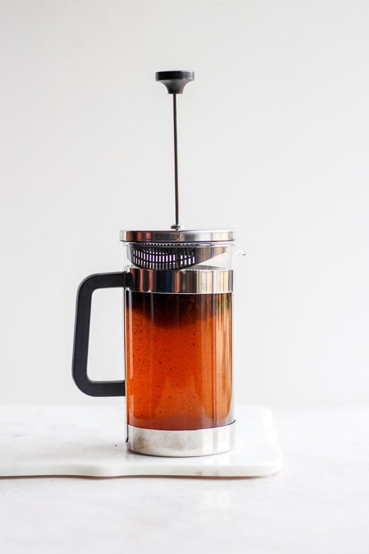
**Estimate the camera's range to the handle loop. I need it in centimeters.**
110.3 cm.

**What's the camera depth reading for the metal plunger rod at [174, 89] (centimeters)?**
108.3 cm.

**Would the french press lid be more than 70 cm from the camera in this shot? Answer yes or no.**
Yes.

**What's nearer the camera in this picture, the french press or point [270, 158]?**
The french press.

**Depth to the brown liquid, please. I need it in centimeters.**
106.3 cm.

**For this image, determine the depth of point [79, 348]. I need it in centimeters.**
110.0 cm.

